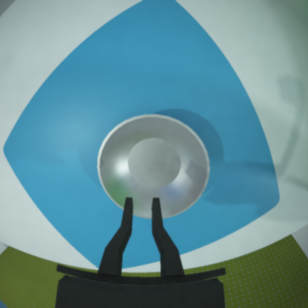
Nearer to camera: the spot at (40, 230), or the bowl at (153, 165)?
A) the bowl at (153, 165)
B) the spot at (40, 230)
A) the bowl at (153, 165)
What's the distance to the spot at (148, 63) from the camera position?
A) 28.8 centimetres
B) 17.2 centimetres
B) 17.2 centimetres
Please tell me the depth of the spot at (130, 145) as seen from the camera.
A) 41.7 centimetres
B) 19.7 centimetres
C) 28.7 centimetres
B) 19.7 centimetres
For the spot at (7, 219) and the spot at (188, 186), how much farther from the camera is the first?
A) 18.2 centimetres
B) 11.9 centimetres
B) 11.9 centimetres
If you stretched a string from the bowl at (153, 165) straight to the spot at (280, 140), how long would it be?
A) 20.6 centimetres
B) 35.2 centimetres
A) 20.6 centimetres
